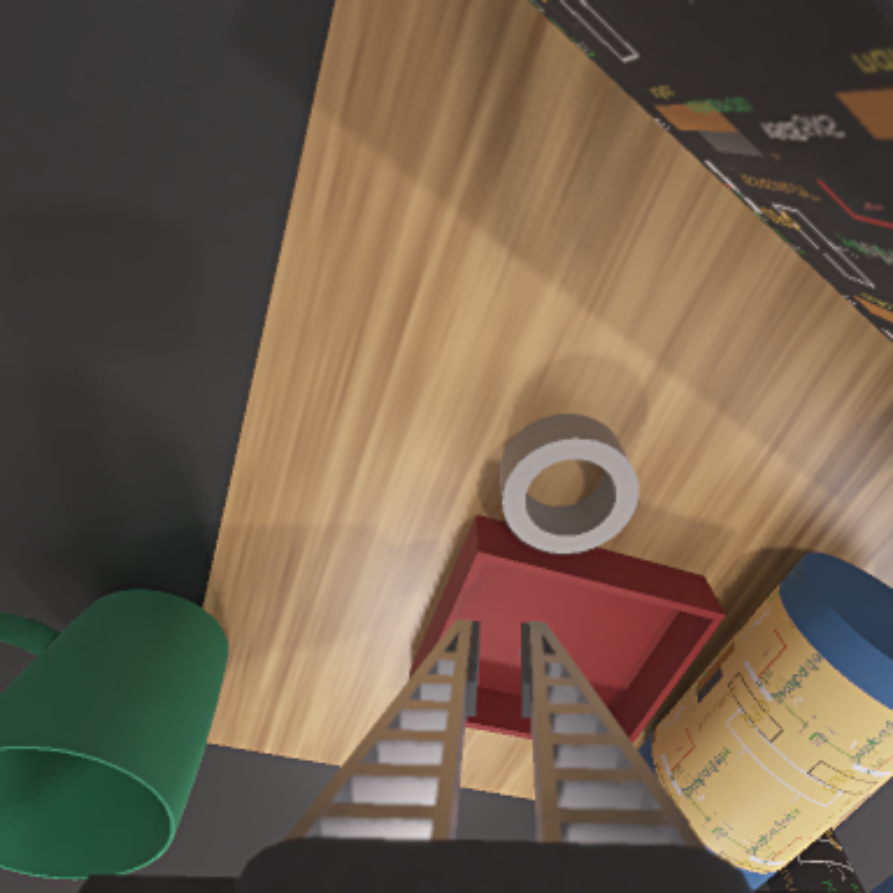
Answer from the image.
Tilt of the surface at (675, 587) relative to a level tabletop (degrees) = 90
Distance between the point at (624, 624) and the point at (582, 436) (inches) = 4
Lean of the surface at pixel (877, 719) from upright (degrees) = 68
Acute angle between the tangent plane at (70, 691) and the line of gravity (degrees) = 3
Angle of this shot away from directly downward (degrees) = 29
